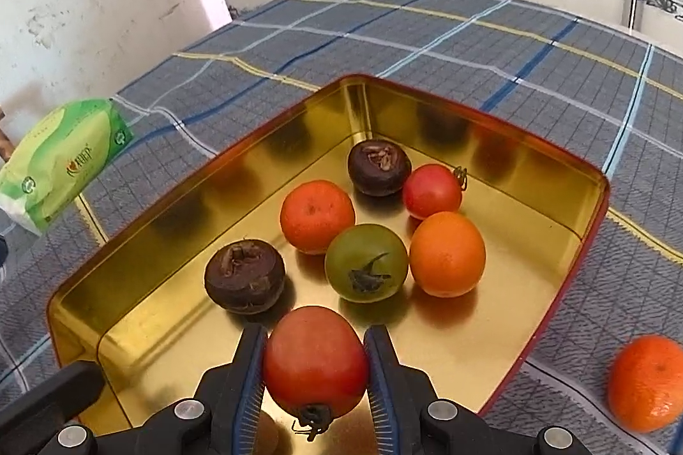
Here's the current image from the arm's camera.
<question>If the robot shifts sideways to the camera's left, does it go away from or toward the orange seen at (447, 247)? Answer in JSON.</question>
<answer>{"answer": "away from"}</answer>
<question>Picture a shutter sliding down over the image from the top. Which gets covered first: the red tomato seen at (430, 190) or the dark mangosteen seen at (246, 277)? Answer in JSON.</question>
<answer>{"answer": "the red tomato"}</answer>
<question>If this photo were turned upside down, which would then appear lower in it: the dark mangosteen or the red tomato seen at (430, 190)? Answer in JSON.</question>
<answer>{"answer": "the red tomato"}</answer>
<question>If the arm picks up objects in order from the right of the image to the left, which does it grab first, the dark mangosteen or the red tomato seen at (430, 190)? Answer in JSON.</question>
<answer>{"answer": "the red tomato"}</answer>
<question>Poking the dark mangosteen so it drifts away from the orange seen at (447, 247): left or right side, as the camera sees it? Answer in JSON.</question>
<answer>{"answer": "right"}</answer>
